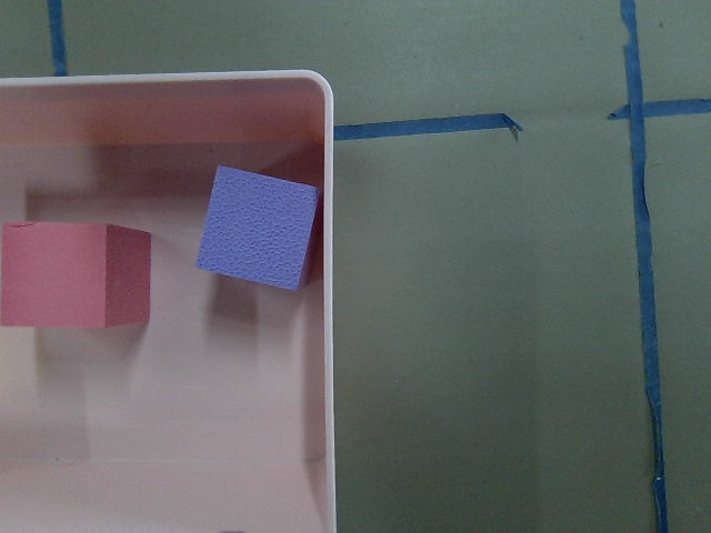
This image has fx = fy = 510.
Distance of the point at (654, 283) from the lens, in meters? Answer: 0.352 meters
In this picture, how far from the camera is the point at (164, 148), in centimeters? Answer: 35.7 centimeters
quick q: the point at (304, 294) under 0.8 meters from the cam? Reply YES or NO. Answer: YES
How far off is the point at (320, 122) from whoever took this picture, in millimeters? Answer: 309 millimeters
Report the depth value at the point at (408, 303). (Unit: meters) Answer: 0.355 meters
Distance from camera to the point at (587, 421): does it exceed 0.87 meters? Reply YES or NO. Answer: NO
